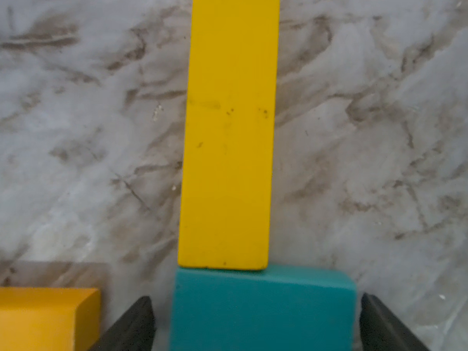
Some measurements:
Please find the distance between the short teal block and the gripper's fingertips. Give it in cm. -> Roughly 1.0 centimetres.
